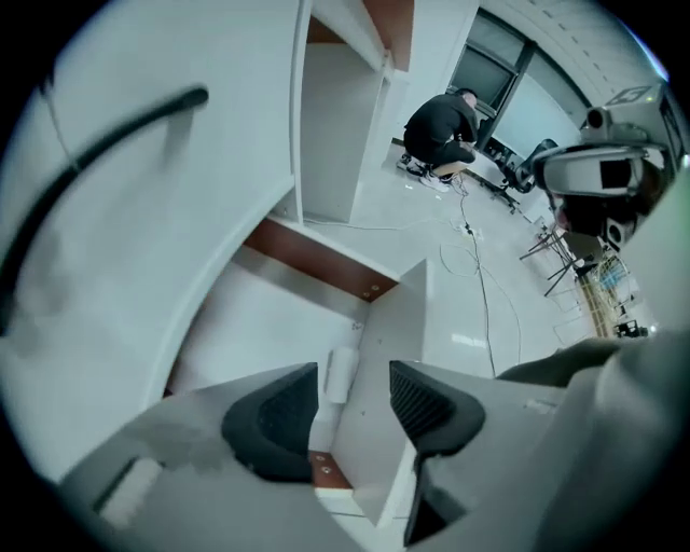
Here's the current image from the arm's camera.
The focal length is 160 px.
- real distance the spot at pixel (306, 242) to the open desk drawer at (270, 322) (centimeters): 13
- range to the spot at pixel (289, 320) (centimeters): 23
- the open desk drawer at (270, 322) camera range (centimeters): 21
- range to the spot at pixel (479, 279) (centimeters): 78
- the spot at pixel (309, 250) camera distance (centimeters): 21
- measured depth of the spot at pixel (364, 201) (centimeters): 94
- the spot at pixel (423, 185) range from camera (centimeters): 123
